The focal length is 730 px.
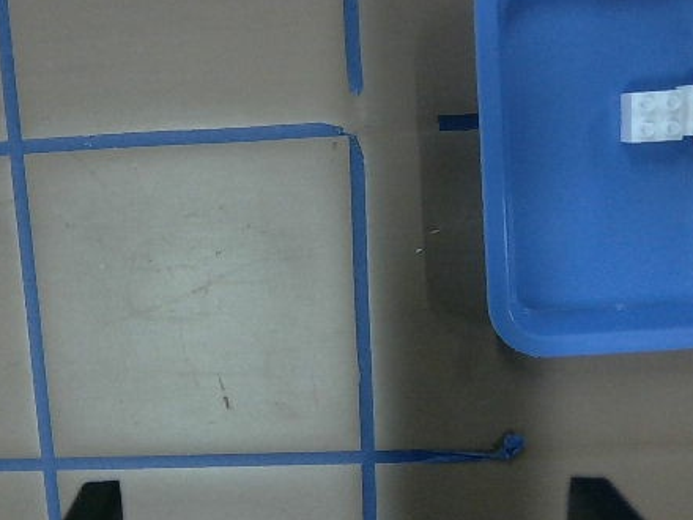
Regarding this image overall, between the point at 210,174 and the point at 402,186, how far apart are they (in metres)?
0.13

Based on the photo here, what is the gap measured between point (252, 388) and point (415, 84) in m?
0.24

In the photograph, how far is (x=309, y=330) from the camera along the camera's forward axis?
1.729 feet

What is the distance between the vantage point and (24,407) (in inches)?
21.13

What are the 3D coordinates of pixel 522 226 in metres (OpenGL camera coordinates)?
(0.120, 0.024, -0.512)

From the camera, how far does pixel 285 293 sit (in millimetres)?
522

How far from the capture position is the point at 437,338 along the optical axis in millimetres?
529

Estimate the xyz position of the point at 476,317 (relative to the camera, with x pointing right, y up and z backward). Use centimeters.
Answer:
(9.1, -4.0, -52.6)

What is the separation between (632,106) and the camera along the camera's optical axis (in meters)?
0.48

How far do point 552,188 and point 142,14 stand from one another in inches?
11.95

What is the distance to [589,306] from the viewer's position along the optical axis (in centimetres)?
52.4

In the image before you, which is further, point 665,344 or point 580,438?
point 580,438

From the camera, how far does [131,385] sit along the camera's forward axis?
1.752 feet

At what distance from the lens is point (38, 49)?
0.49m

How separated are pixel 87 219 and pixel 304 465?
9.44 inches

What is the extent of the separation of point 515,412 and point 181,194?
0.933 feet

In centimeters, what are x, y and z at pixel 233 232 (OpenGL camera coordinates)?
(-8.0, 2.0, -51.3)

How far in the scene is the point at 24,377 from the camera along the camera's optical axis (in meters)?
0.53

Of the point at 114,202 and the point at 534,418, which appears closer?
the point at 114,202

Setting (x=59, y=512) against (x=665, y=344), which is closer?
(x=665, y=344)

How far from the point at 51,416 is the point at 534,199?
0.39 meters
